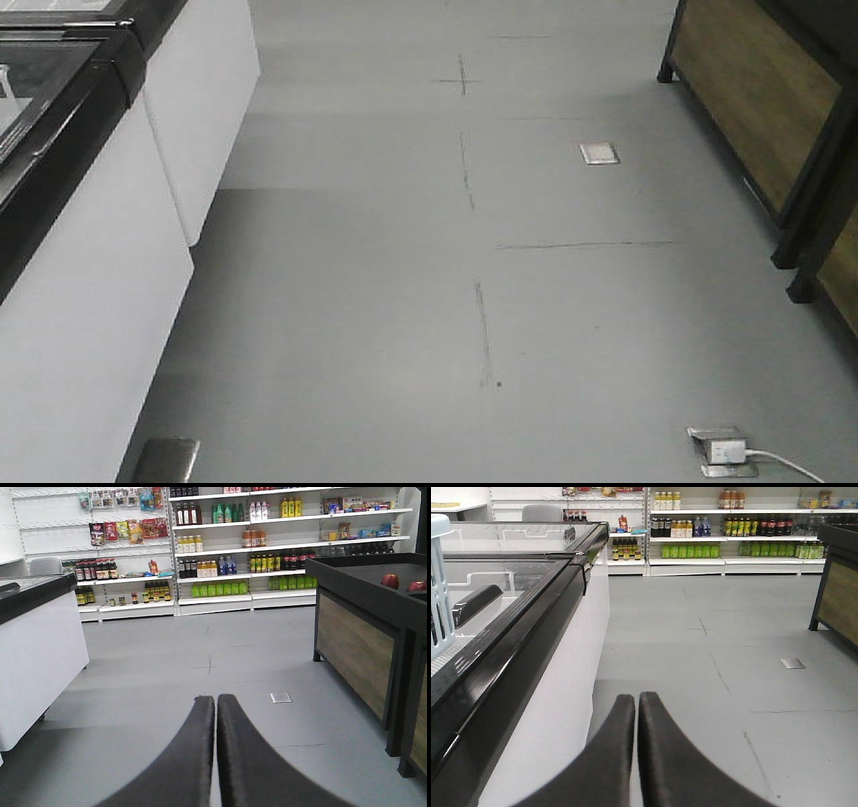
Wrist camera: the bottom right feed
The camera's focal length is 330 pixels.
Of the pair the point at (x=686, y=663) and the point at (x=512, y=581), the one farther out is the point at (x=686, y=663).
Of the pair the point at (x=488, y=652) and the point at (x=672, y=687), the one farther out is the point at (x=672, y=687).
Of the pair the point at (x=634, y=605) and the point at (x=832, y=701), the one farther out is the point at (x=634, y=605).
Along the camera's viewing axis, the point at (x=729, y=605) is 2.98 metres out.
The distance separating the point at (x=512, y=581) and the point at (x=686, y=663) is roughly 1.36 metres.
